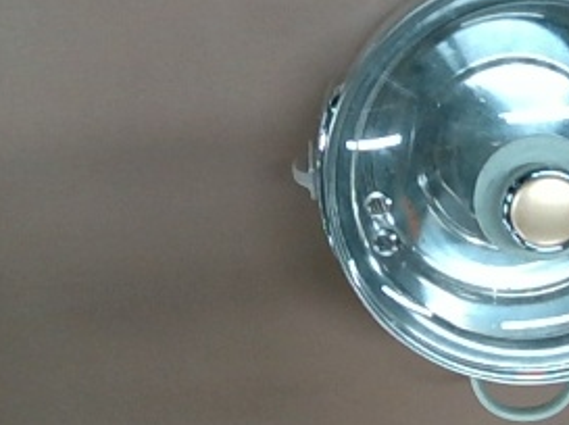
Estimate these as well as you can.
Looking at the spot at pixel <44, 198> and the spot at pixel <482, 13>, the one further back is the spot at pixel <44, 198>.
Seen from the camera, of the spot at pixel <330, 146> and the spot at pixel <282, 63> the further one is the spot at pixel <282, 63>.
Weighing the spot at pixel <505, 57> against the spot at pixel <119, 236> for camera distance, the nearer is the spot at pixel <505, 57>.
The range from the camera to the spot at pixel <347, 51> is 0.563m.
